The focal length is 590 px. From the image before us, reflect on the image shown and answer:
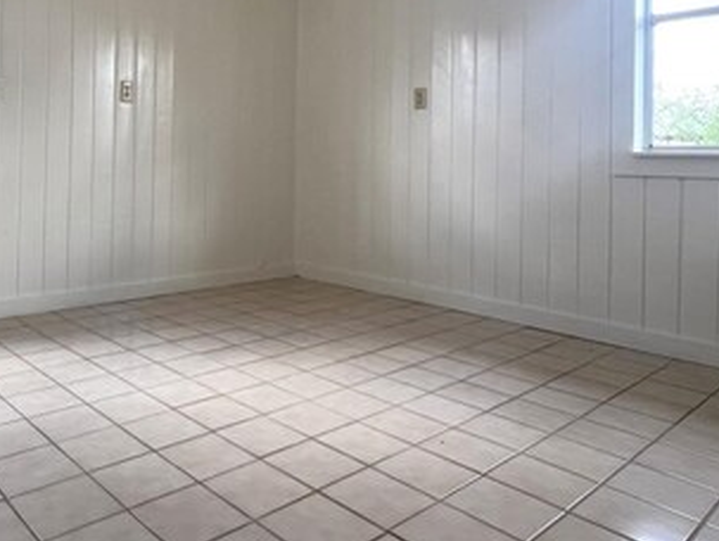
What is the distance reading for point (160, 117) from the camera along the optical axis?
3.84 meters

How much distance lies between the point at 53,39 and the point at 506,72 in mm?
2772

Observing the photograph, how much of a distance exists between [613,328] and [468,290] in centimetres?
81

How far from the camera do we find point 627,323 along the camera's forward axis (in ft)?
11.9

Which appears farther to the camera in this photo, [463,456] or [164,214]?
[164,214]

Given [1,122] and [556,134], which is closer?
[1,122]

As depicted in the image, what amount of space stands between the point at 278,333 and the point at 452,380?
990 millimetres

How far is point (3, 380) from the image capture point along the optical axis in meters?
2.34

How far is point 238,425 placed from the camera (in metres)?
2.21

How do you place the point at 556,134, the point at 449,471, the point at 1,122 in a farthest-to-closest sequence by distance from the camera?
the point at 556,134
the point at 1,122
the point at 449,471

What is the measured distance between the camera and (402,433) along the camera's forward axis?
2305mm

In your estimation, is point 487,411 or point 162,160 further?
point 162,160

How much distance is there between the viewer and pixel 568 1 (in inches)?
137

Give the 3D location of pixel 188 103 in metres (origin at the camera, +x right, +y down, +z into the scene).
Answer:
(-1.24, -1.21, 4.02)

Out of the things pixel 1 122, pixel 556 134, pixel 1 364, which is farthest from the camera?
pixel 556 134

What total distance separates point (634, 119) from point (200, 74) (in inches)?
106

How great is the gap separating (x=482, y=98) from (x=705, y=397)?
190 cm

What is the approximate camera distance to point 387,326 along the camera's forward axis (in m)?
3.70

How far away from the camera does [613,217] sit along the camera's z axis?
11.8 feet

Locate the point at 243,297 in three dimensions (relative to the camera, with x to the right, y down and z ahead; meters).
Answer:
(-0.85, 0.17, 4.17)

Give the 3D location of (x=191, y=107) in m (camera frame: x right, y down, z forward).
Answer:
(-1.23, -1.18, 4.04)

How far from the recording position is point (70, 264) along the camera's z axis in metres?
3.48

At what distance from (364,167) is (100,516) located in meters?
3.31
